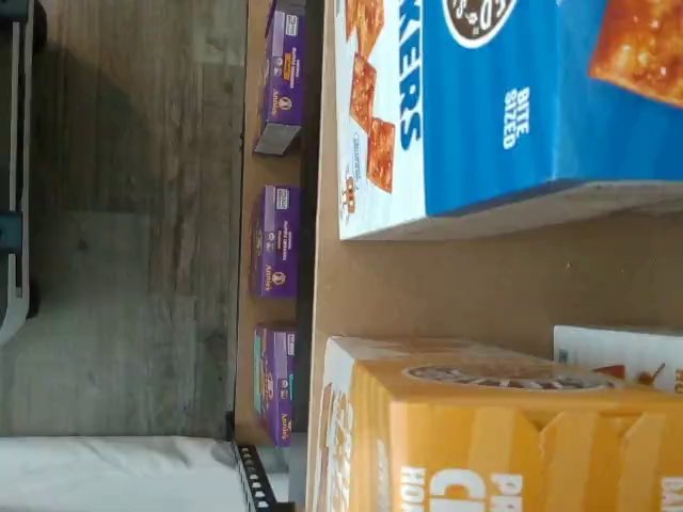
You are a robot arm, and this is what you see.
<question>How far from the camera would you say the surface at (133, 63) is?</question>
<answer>The range from the camera to the surface at (133, 63) is 39.8 in.</answer>
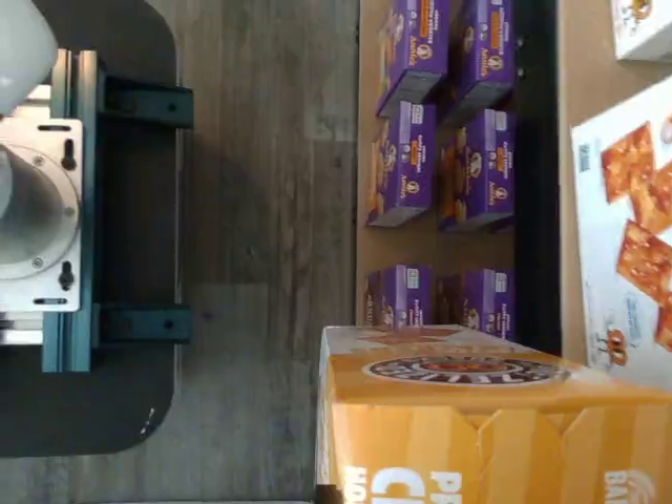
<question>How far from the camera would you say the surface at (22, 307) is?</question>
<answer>The range from the camera to the surface at (22, 307) is 23.9 in.</answer>
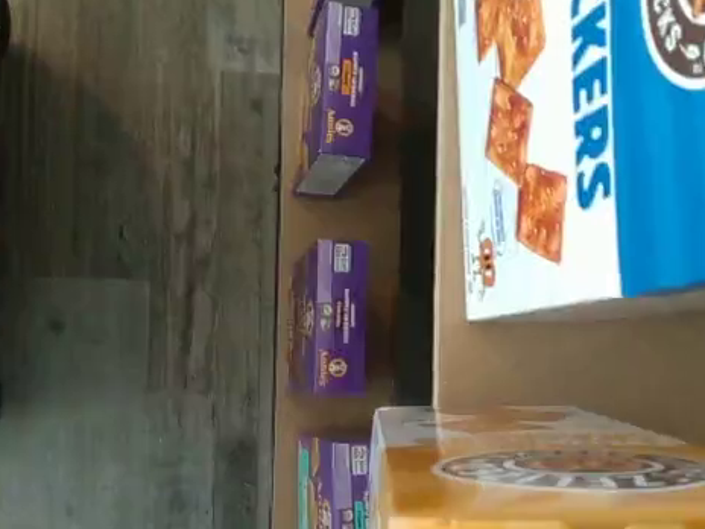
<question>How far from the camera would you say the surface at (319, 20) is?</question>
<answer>The range from the camera to the surface at (319, 20) is 35.2 in.</answer>
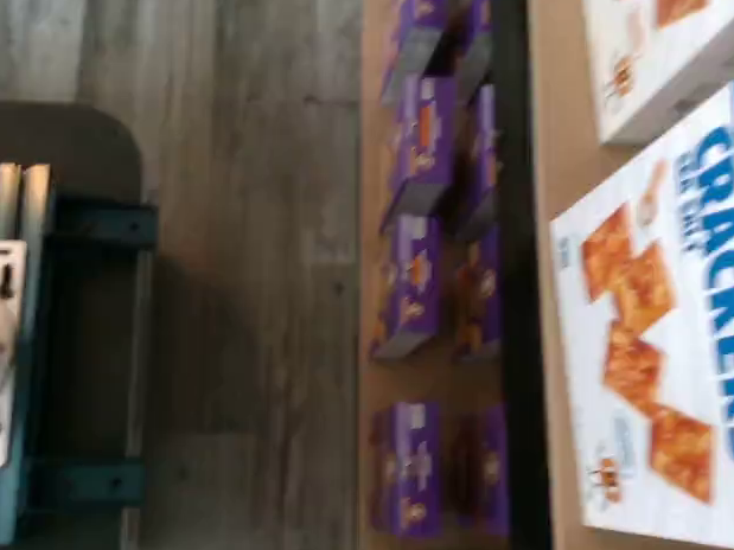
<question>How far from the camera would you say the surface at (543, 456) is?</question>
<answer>The range from the camera to the surface at (543, 456) is 13.4 in.</answer>
